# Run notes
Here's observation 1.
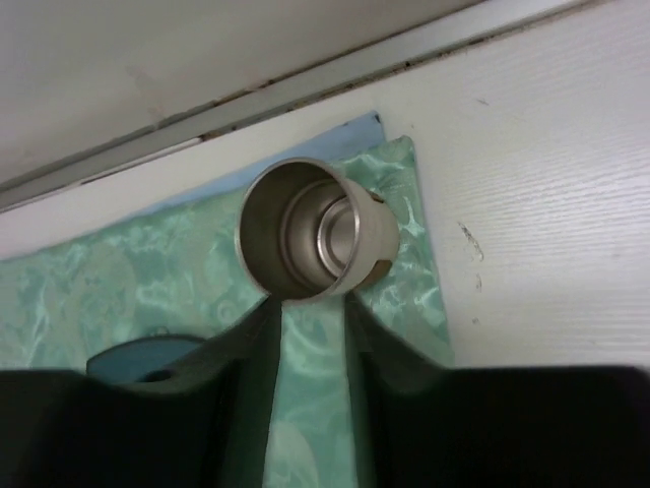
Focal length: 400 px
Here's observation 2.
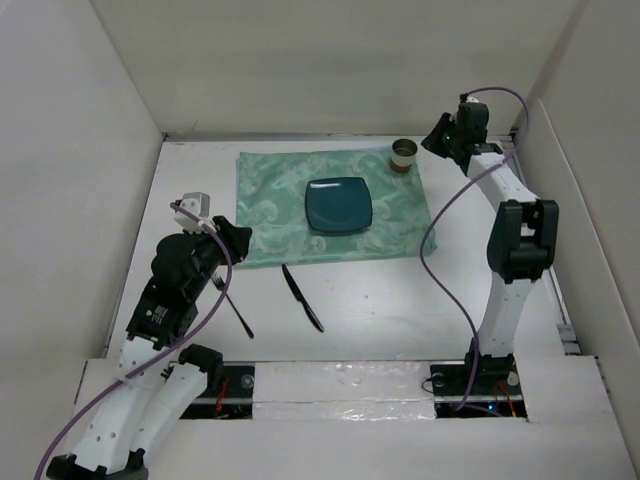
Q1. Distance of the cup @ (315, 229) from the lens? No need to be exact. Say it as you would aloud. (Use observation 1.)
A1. Twenty-seven centimetres

